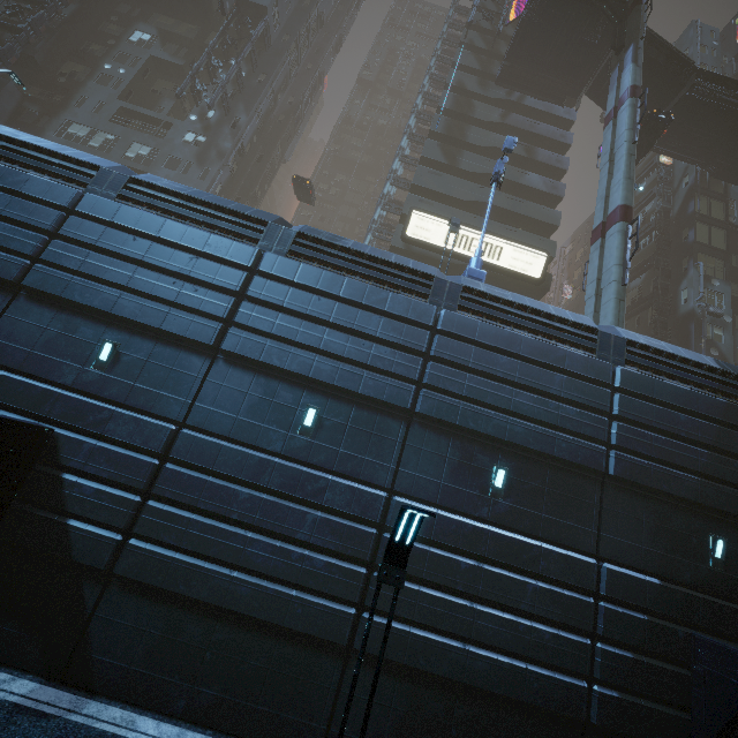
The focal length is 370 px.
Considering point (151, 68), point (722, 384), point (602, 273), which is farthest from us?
point (151, 68)

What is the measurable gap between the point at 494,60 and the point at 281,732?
153 ft

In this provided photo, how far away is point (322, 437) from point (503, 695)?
7.58 m

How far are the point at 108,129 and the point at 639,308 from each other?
46.0 m

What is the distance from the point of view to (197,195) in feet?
42.5

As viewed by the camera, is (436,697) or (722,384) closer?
(436,697)

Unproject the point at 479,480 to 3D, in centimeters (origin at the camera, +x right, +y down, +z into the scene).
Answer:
(314, 318, 1053)

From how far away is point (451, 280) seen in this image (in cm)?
1336

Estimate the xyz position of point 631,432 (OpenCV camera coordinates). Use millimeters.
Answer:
(8020, 1957, 11281)

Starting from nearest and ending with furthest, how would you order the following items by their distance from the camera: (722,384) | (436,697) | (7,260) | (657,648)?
(436,697)
(657,648)
(7,260)
(722,384)

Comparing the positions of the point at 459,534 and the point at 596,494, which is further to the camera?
the point at 596,494

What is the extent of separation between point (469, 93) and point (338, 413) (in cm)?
3508

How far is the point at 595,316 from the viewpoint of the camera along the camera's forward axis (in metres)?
17.3

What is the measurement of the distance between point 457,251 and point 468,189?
642cm

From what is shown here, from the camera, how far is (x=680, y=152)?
29844 mm

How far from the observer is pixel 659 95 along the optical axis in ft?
89.7

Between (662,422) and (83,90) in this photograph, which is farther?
(83,90)

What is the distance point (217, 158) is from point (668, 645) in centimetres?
3786

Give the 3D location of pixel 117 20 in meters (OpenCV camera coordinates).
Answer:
(-23.11, -31.99, 33.84)

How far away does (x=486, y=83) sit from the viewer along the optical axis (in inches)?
1293

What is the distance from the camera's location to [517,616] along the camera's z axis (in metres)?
9.44

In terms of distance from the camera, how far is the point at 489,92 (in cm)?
3250

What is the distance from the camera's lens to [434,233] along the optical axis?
26516 millimetres
